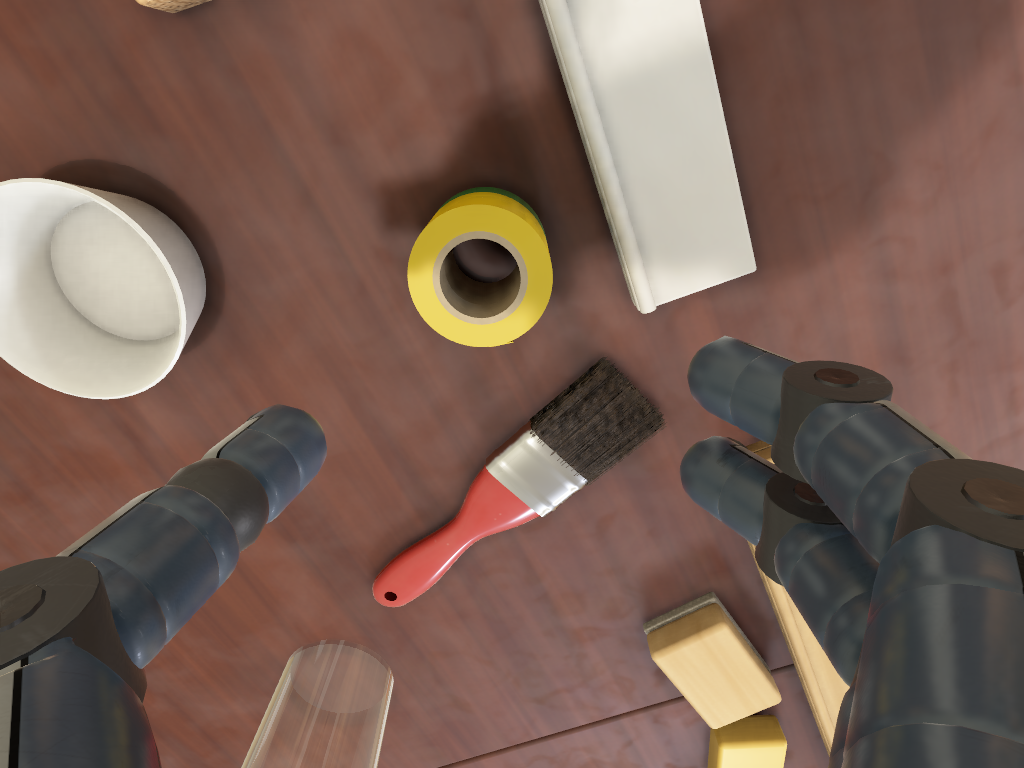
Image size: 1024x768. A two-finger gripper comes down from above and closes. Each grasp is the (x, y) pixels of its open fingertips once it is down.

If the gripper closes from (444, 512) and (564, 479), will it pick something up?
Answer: No

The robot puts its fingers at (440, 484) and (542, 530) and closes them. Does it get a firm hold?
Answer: Yes

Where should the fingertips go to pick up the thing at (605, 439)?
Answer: [[456, 465], [533, 528]]

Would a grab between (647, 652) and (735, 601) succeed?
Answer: Yes

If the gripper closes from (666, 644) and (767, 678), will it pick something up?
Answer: No

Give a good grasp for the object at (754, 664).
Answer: [[661, 679], [775, 643]]

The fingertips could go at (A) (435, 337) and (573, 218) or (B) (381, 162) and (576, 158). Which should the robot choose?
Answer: A

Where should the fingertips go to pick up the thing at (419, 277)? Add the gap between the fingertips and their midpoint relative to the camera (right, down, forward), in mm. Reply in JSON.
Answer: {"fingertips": [[395, 241], [569, 282]], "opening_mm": 84, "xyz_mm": [-13, -58, 280]}

